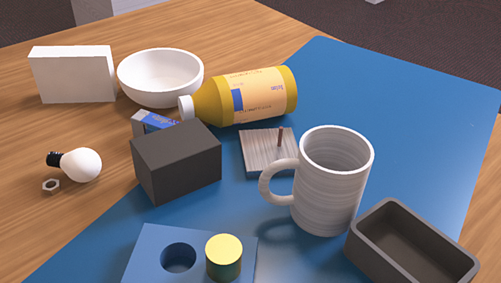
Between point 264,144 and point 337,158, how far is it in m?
0.101 meters
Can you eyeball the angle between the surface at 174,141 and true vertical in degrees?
90°
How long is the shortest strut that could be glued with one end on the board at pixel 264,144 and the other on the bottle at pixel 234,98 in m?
0.010 meters
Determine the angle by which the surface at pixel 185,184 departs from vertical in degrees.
0°
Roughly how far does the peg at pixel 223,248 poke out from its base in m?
0.028 meters
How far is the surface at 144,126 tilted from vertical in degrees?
1°
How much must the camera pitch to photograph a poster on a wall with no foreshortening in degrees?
40°
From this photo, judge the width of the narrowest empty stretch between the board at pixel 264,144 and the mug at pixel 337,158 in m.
0.021 meters
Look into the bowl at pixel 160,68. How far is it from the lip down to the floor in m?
0.037 meters
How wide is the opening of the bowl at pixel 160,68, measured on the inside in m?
0.105 meters
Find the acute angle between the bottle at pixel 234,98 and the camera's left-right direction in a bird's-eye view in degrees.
22°
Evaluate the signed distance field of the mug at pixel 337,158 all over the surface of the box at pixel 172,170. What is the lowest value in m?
0.061 meters
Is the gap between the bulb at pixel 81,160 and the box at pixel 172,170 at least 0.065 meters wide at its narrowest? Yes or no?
no
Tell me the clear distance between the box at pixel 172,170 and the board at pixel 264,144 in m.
0.028 meters
